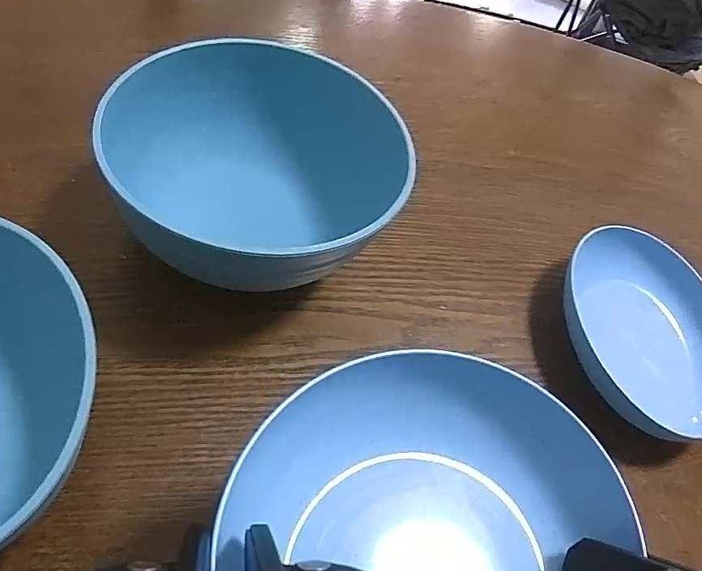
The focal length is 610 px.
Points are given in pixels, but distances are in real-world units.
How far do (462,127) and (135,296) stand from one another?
26.7cm

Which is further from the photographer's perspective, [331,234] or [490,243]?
[490,243]

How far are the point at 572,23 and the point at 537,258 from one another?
1.832 m

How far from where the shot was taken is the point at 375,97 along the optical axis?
313mm

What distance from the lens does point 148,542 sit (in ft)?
0.741

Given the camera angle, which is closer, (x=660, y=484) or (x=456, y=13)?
(x=660, y=484)

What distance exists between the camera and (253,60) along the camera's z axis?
323 millimetres

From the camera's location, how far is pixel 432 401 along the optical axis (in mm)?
197

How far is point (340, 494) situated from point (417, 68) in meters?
0.376

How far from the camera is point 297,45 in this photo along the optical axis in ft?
1.453

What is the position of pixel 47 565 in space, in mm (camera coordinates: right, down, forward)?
(-123, 113, 207)

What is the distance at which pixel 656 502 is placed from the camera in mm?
306

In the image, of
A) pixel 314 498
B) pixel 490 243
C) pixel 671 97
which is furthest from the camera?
pixel 671 97

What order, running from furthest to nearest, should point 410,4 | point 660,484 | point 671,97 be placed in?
point 671,97
point 410,4
point 660,484

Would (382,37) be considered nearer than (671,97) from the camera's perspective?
Yes

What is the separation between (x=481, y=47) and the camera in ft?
1.684

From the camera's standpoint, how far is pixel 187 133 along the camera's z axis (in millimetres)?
322

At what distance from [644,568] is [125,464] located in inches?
8.21

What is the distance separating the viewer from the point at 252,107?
337 millimetres

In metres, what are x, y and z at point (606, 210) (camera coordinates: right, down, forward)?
(0.193, -0.062, 0.429)

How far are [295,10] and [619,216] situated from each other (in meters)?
0.301

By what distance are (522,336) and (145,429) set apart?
0.211 metres

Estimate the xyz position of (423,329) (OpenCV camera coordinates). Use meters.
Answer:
(0.038, 0.022, 0.322)
